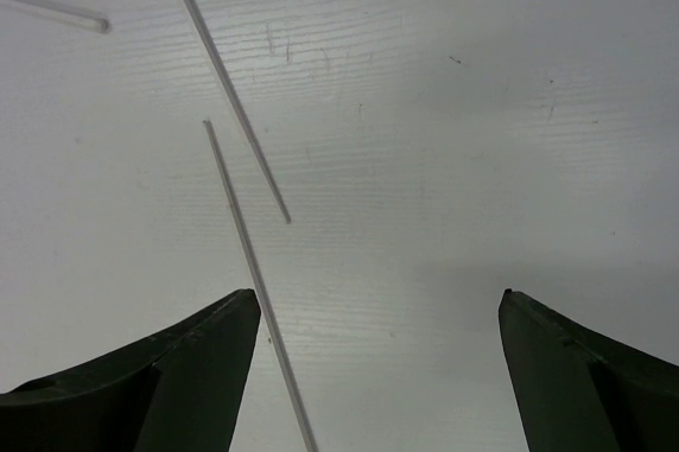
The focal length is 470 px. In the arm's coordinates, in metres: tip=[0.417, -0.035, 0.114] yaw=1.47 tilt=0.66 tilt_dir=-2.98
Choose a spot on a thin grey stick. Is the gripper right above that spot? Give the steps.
Thin grey stick: pixel (96, 18)
Where the gripper would land: (420, 229)
Offset right in the image ~ -0.187 m
Offset up in the image ~ 0.119 m
Image right, in the arm's axes = (cos(yaw), sin(yaw)) = (cos(1.47), sin(1.47)) = (0.101, 0.995)
Image up, in the arm's axes = (-sin(yaw), cos(yaw)) = (-0.995, 0.101)
Move = offset right * image right + offset up * image up = -0.187 * (0.101, 0.995) + 0.119 * (-0.995, 0.101) = (-0.137, -0.174) m
Goal = tip + move = (0.417, -0.035) + (-0.137, -0.174) = (0.280, -0.209) m
Length of the move = sqrt((-0.137)**2 + (-0.174)**2) = 0.221 m
Lined up (within 0.02 m)? 0.221 >= 0.02, so no
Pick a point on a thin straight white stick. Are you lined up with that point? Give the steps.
Thin straight white stick: pixel (252, 263)
Where the gripper would land: (420, 229)
Offset right in the image ~ -0.101 m
Offset up in the image ~ -0.024 m
Image right, in the arm's axes = (cos(yaw), sin(yaw)) = (cos(1.47), sin(1.47)) = (0.101, 0.995)
Image up, in the arm's axes = (-sin(yaw), cos(yaw)) = (-0.995, 0.101)
Move = offset right * image right + offset up * image up = -0.101 * (0.101, 0.995) + (-0.024) * (-0.995, 0.101) = (0.014, -0.103) m
Goal = tip + move = (0.417, -0.035) + (0.014, -0.103) = (0.431, -0.138) m
Length of the move = sqrt(0.014**2 + (-0.103)**2) = 0.104 m
Lined up (within 0.02 m)? 0.104 >= 0.02, so no
